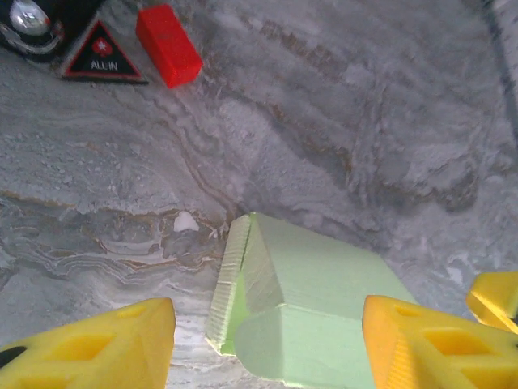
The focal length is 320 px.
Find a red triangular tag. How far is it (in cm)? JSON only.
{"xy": [99, 60], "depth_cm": 26.3}
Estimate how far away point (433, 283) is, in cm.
40.0
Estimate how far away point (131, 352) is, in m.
0.066
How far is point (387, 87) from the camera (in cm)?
42.9
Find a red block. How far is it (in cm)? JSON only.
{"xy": [160, 32], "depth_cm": 26.8}
